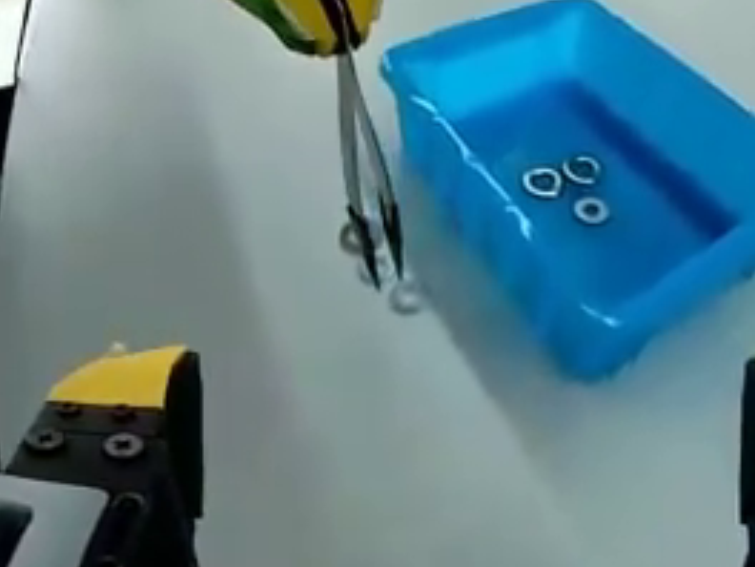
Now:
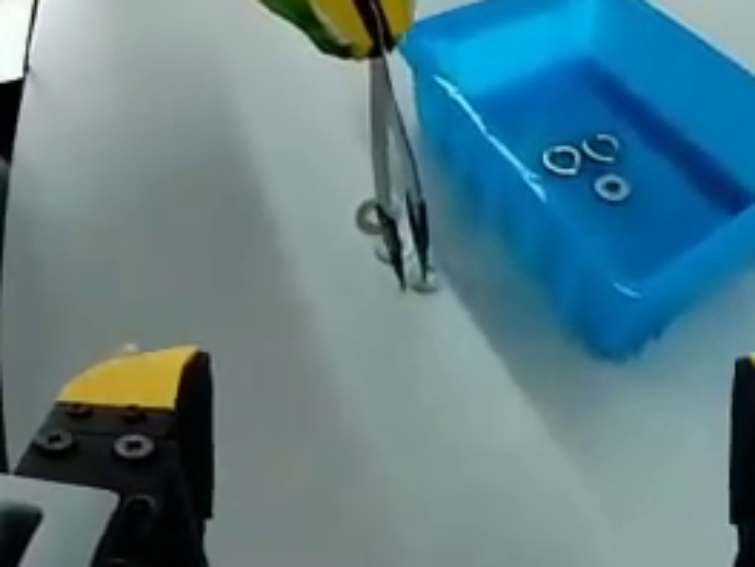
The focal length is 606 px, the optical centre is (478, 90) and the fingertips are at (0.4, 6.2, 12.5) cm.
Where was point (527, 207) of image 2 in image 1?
[508, 230]
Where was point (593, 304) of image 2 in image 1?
[570, 328]
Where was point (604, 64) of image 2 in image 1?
[588, 86]
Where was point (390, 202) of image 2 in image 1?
[362, 211]
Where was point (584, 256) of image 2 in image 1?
[563, 279]
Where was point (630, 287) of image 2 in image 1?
[607, 312]
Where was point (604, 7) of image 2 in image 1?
[588, 28]
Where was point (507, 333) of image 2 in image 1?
[485, 355]
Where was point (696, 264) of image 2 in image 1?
[674, 288]
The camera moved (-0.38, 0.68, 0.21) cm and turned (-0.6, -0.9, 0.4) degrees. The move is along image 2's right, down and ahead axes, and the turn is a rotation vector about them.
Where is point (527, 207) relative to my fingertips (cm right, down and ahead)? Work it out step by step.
In image 1: (508, 230)
Lens distortion: too large to triangulate
Depth by eye ≈ 20.8 cm
Right of the camera = (x − centre x) × depth / focal length = (527 − 478) × 20.8 / 606 = 1.7 cm
Down from the camera = (y − centre y) × depth / focal length = (207 − 90) × 20.8 / 606 = 4.0 cm
Offset = (right, down, depth) − fingertips = (1.7, 4.0, 20.8) − (0.4, 6.2, 12.5) = (1.3, -2.2, 8.3) cm
Would the fingertips close on that exact spot? no
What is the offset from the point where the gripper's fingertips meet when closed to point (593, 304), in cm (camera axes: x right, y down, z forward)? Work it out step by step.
In image 1: (570, 328)
Lens distortion: too large to triangulate
Depth by eye ≈ 18.5 cm
Right of the camera ≈ 3.7 cm
Down from the camera ≈ 6.9 cm
Offset = (right, down, depth) − fingertips = (3.7, 6.9, 18.5) − (0.4, 6.2, 12.5) = (3.3, 0.7, 6.0) cm
Would the fingertips close on that exact spot? no
